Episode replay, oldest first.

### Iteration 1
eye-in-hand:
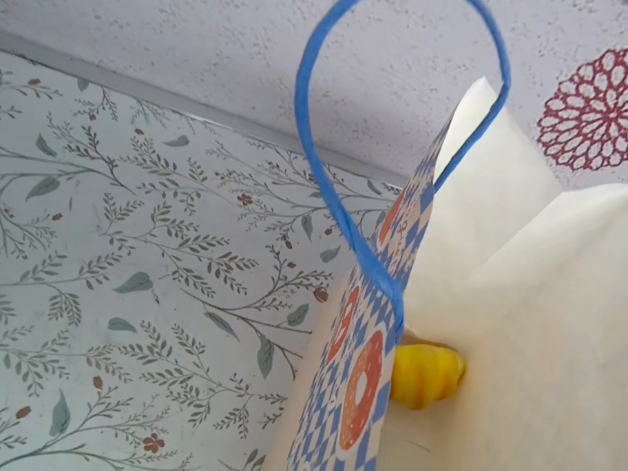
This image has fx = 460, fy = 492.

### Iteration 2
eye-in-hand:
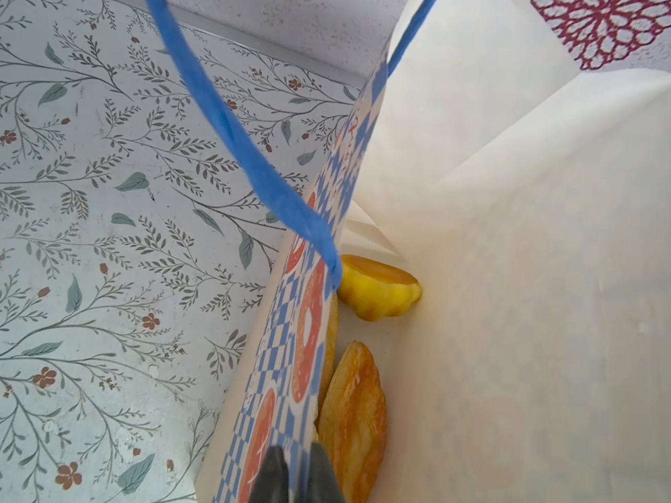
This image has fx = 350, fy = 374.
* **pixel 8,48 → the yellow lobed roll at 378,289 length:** 43.6 cm
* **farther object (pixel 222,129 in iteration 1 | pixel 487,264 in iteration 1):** pixel 222,129 in iteration 1
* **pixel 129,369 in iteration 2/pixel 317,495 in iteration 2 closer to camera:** pixel 317,495 in iteration 2
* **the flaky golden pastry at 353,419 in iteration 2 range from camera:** 29.6 cm
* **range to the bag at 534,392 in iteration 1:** 29.0 cm
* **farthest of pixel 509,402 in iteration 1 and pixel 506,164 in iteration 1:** pixel 509,402 in iteration 1
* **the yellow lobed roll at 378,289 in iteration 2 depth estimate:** 33.4 cm
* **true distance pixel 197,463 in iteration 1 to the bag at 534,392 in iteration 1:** 26.3 cm
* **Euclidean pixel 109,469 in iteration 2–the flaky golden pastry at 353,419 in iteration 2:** 20.4 cm
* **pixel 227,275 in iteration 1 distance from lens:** 46.4 cm
